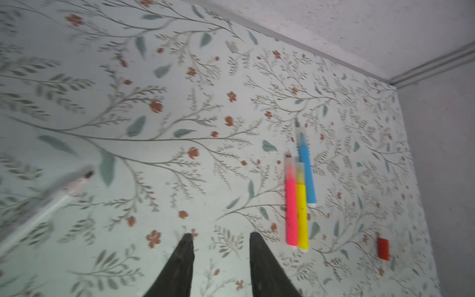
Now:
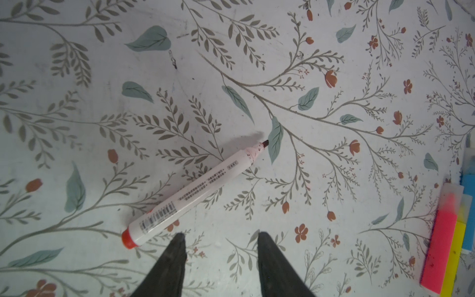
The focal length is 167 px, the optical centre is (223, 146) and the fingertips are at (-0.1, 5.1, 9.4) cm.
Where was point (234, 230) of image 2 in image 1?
[75, 259]
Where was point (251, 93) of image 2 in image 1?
[72, 135]
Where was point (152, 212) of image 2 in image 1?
out of view
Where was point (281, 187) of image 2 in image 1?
[123, 205]
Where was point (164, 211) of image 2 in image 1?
out of view
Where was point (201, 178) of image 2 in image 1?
[12, 224]
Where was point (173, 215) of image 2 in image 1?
out of view
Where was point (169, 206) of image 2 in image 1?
out of view
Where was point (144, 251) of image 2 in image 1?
out of view
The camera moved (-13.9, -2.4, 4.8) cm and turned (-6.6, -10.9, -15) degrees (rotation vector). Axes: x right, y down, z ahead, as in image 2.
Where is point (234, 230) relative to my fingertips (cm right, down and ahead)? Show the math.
Match in image 1: (75, 259)
Lens distortion: small
With the camera's turn undone = (75, 259) rotated by (6.6, 10.9, 15) degrees = (113, 190)
Parallax in x = 113 - 234 = -121 px
Pixels from centre = 113 - 223 = -110 px
Depth = (focal length * move right - pixels from centre * move ahead) / parallax = (167 * (-13.9) - (-110) * 4.8) / (-121) = (-2321.3 - (-528)) / (-121) = -1793.3 / (-121) = 14.8 cm
Right of the camera ~ 1.0 cm
Down from the camera ~ 7.0 cm
Offset = (right, down, depth) - fingertips = (1.0, 7.0, 14.8) - (-0.1, 5.1, 9.4) = (1.1, 1.9, 5.4) cm
Between the fingers? no
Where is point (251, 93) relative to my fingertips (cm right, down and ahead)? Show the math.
Match in image 1: (72, 135)
Lens distortion: small
With the camera's turn undone = (72, 135) rotated by (6.6, 10.9, 15) degrees = (128, 87)
Parallax in x = 128 - 251 = -123 px
Pixels from centre = 128 - 223 = -95 px
Depth = (focal length * move right - pixels from centre * move ahead) / parallax = (167 * (-13.9) - (-95) * 4.8) / (-123) = (-2321.3 - (-456)) / (-123) = -1865.3 / (-123) = 15.2 cm
Right of the camera ~ 2.5 cm
Down from the camera ~ -4.5 cm
Offset = (right, down, depth) - fingertips = (2.5, -4.5, 15.2) - (-0.1, 5.1, 9.4) = (2.6, -9.6, 5.8) cm
Between the fingers? no
